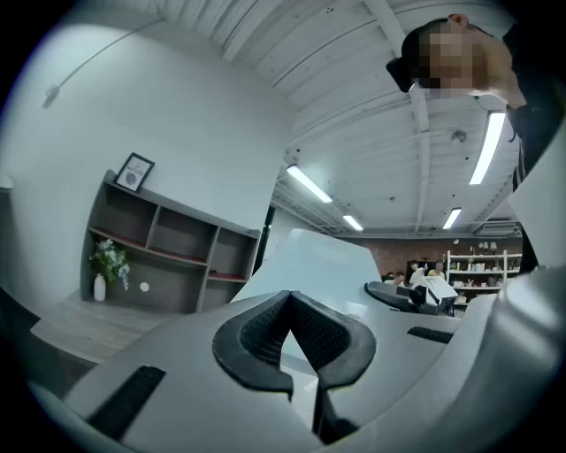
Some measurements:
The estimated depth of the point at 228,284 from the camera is 0.81m.
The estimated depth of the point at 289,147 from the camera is 2.02m.
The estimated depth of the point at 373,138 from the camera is 1.44m.
